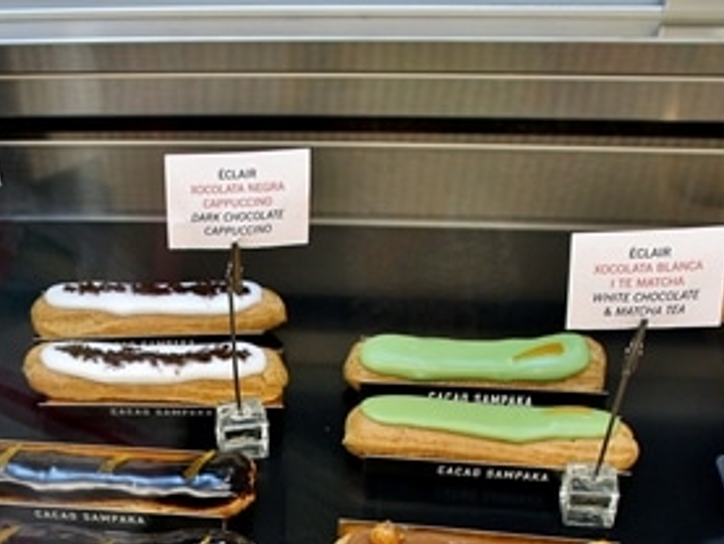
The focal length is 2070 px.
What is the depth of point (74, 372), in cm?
98.1
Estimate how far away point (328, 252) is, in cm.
104.4
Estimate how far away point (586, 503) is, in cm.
90.0
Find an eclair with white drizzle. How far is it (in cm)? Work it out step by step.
Position in the image: (152, 309)
Endpoints: (30, 309), (283, 307)
Size in the image = √((283 - 30)² + (309 - 307)²) = 253 px
Real size ≈ 12.4 cm
Distance = focal length × real size / size in the image = 2070 × 12.4 / 253 = 101.5 cm
